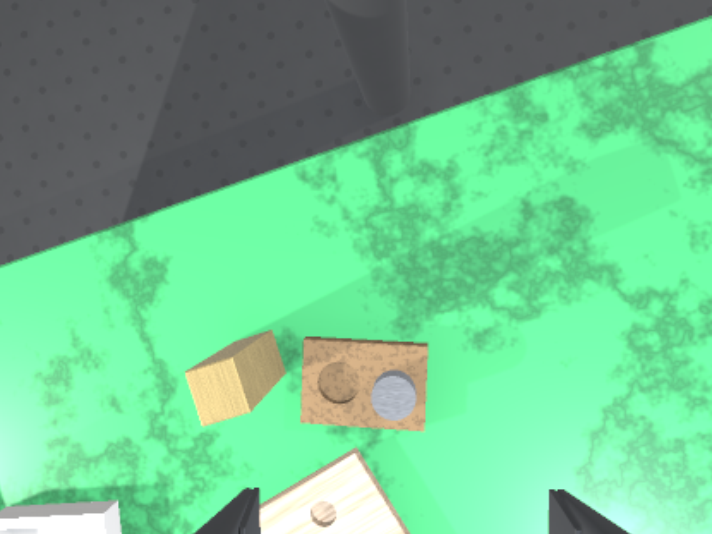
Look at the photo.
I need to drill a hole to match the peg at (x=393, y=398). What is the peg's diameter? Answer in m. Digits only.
0.03
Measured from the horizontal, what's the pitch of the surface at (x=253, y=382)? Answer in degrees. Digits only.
90
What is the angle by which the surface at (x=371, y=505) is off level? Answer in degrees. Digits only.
0
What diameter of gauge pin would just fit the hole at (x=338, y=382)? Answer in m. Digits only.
0.03
